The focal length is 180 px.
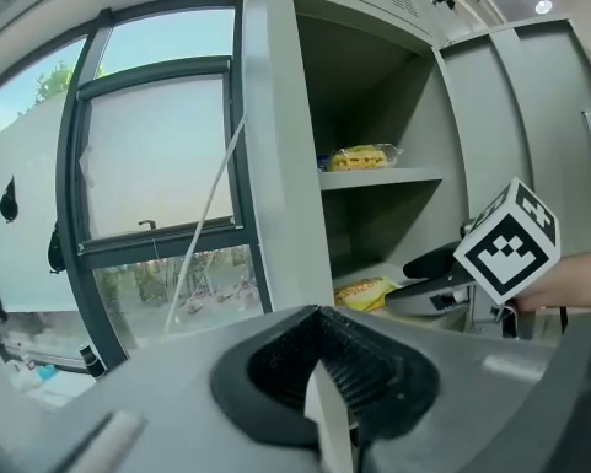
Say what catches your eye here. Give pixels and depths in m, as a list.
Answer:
- packet (365, 294): 0.256 m

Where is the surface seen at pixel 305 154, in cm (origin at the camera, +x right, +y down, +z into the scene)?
(0.7, -6.2, 13.0)

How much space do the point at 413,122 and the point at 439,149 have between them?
3.18 inches

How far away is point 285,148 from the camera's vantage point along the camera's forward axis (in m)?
0.13

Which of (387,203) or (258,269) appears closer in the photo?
(387,203)

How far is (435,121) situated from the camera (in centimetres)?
22.7

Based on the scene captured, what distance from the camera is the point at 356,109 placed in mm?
418

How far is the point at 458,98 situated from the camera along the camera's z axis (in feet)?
0.56

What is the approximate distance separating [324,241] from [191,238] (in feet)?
2.49

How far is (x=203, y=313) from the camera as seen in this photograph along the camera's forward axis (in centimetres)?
94.4

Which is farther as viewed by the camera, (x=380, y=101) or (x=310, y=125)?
(x=380, y=101)

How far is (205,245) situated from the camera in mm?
773

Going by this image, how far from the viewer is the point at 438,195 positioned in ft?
0.88

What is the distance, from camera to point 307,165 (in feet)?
0.43

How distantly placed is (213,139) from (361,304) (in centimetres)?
86.4

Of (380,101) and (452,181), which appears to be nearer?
(452,181)

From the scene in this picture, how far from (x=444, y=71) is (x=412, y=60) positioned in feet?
0.30

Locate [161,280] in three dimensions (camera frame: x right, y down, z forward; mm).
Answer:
(-631, 219, 788)
